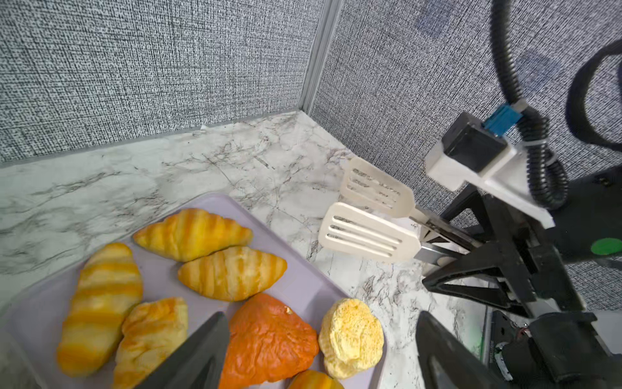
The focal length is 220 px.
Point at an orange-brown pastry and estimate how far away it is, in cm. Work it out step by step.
Pixel: (195, 232)
Opposite edges: (185, 208), (199, 257)
Span in pixels = √((199 - 185)² + (257 - 208)²) = 51 px
Real span ≈ 6.9 cm
Depth = focal length × real span / span in pixels = 220 × 6.9 / 51 = 29.8 cm
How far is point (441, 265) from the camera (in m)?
0.20
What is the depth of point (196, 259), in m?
0.29
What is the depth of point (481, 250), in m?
0.18
